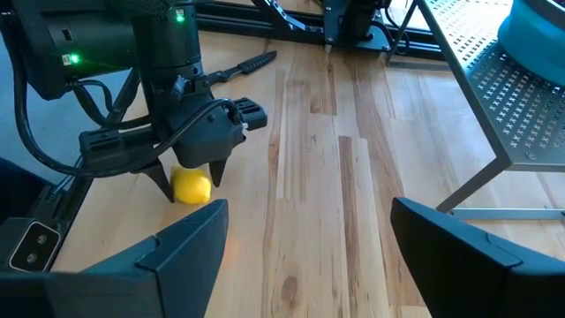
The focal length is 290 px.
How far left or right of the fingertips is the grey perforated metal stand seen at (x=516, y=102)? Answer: right: 243 millimetres
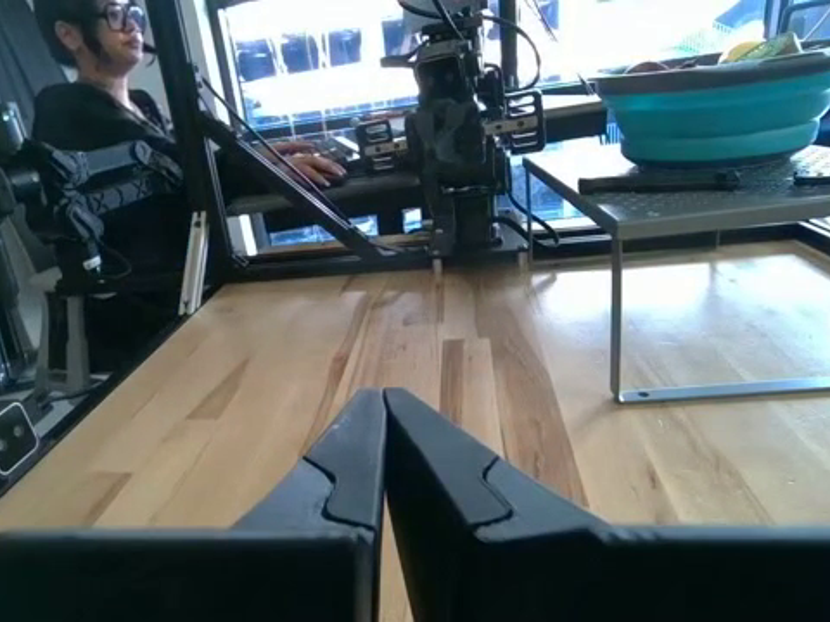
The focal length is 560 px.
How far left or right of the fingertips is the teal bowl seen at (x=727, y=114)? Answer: right: 275 millimetres
